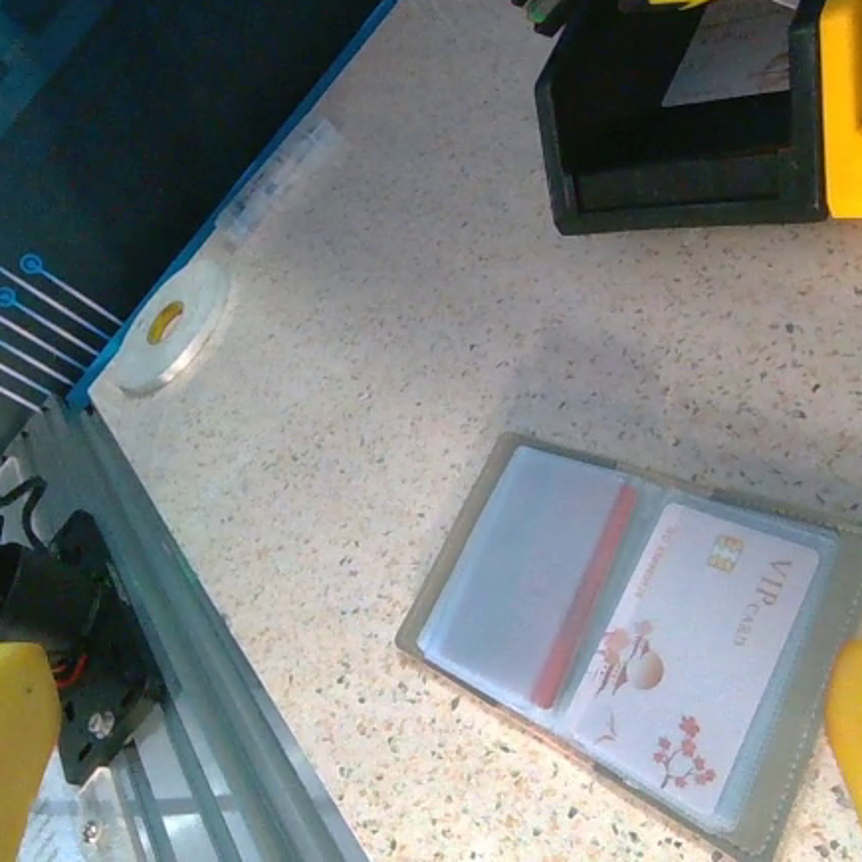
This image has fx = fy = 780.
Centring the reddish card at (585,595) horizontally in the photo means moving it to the left.
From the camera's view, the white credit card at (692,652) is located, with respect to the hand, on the right.
